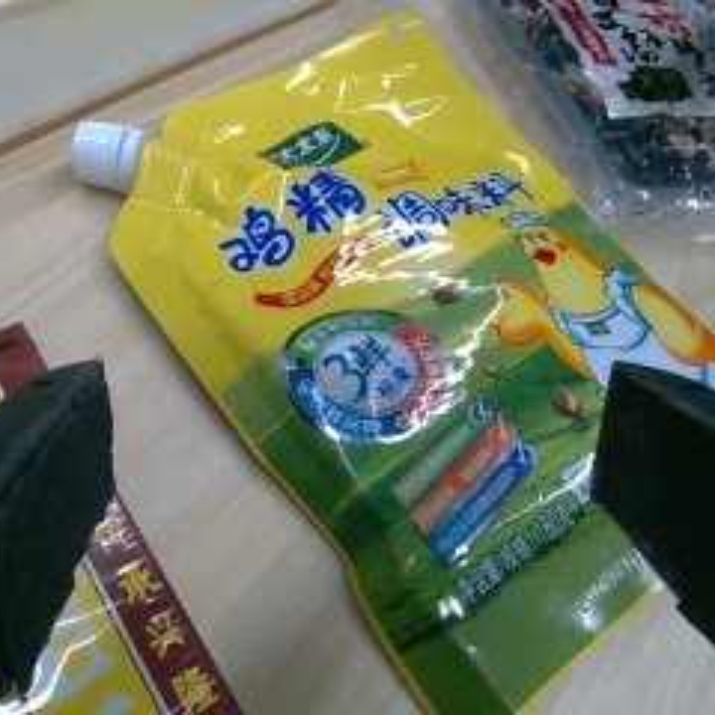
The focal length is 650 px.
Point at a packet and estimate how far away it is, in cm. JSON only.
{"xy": [400, 305], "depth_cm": 17.5}
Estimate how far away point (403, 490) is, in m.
0.145
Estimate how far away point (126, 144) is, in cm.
19.9
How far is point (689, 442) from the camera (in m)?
0.076
